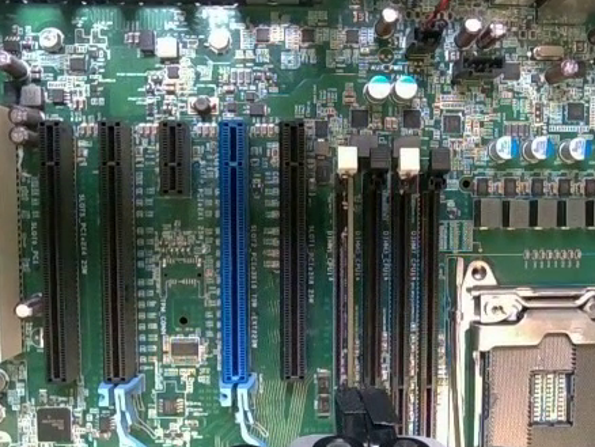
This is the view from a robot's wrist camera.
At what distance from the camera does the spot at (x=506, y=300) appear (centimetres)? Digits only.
19.0
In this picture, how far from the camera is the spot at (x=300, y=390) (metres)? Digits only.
0.193
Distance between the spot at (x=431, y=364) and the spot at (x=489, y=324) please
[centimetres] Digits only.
2.6
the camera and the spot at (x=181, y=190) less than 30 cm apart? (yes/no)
Yes.
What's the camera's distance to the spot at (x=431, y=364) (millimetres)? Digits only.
191
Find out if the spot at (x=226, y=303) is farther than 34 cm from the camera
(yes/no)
No.
